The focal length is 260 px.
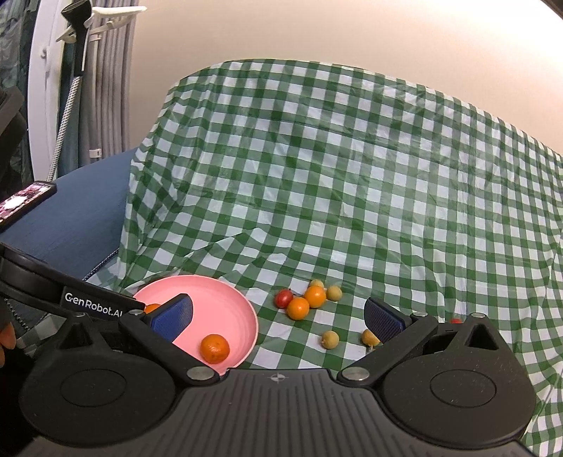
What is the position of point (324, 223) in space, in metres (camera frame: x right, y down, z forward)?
(0.105, -0.028, 0.595)

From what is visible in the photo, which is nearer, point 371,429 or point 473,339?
point 371,429

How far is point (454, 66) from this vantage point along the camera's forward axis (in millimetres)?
560

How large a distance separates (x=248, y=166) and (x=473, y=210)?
0.588 metres

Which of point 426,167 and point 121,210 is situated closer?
point 121,210

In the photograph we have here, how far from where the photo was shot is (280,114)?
618 mm

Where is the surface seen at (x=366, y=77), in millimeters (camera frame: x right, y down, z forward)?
(230, -419, 578)

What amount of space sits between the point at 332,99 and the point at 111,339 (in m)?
0.682

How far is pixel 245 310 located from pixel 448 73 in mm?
872

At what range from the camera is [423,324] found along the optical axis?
78 mm

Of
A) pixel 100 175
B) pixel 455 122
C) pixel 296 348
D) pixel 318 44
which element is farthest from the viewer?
pixel 318 44

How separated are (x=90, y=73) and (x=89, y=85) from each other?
0.040 metres

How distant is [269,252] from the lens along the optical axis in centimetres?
55.1

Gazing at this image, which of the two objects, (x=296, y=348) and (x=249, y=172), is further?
(x=249, y=172)

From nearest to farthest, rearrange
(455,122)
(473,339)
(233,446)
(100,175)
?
(233,446)
(473,339)
(100,175)
(455,122)

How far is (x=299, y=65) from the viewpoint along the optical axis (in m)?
0.603

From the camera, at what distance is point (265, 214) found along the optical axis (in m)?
0.619

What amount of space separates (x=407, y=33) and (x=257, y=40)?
48.3 cm

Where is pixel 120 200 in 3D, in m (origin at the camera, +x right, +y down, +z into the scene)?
(-0.291, -0.065, 0.418)

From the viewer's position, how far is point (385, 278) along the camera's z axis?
0.516 m

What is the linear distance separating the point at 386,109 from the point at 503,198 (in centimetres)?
41.0

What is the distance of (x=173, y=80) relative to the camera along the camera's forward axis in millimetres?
807

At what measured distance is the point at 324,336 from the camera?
367 mm
